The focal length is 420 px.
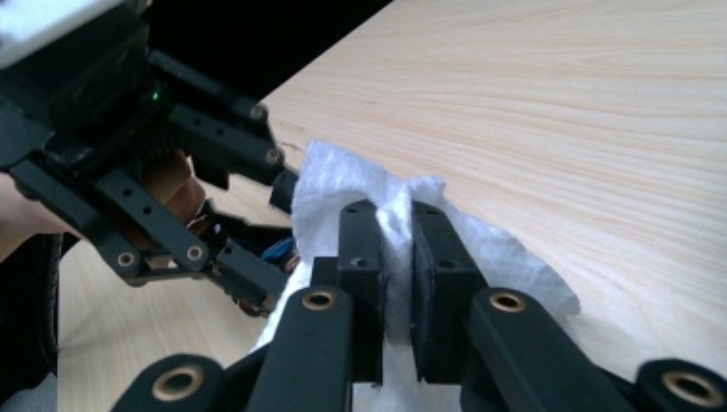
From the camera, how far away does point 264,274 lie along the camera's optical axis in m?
0.148

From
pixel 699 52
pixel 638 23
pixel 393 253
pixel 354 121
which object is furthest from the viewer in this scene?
pixel 354 121

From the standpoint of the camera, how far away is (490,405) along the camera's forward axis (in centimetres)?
6.6

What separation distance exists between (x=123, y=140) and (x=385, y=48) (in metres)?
0.402

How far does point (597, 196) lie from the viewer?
0.208 meters

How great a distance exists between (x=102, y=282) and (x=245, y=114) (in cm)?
30.0

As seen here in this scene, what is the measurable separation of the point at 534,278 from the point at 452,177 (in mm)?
157

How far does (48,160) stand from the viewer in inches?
5.61

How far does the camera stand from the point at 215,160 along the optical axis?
0.175 meters

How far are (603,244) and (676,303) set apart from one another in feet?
0.122

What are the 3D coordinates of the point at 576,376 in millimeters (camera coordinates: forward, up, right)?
(52, -21, 26)

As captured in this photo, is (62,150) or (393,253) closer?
(393,253)

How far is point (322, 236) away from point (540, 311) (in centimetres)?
6.1

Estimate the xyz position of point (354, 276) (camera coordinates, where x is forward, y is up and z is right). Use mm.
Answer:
(73, -12, -2)

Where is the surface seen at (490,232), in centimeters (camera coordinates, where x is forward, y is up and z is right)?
(11.4, -0.7, 3.4)

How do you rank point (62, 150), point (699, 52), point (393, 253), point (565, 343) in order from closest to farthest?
point (565, 343)
point (393, 253)
point (62, 150)
point (699, 52)

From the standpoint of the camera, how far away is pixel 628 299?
166mm

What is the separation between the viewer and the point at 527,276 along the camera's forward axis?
0.115 m

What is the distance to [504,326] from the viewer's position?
61mm

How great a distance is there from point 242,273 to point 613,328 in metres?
0.140

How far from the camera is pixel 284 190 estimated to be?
168 mm

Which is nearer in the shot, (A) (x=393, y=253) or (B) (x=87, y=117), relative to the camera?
(A) (x=393, y=253)

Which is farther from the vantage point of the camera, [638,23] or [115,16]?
[638,23]
